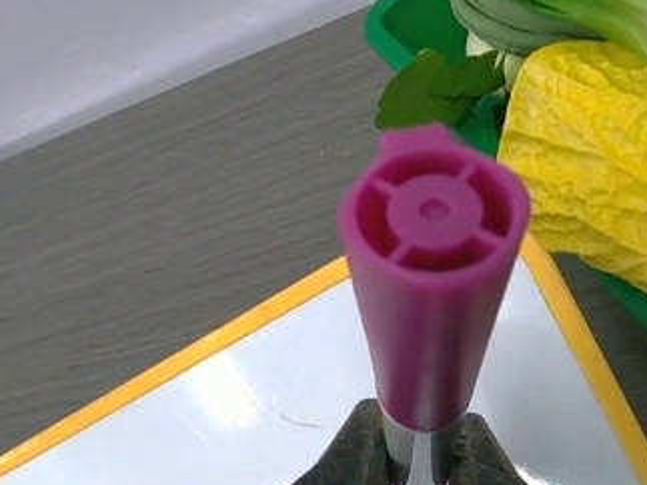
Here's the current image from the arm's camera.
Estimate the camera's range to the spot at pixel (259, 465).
0.215 metres.

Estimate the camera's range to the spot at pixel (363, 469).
0.105 metres.

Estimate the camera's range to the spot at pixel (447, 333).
0.066 metres.

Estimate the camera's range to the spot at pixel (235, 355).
0.215 metres.

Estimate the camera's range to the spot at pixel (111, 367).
0.520 metres.

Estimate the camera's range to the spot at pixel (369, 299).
0.066 metres.

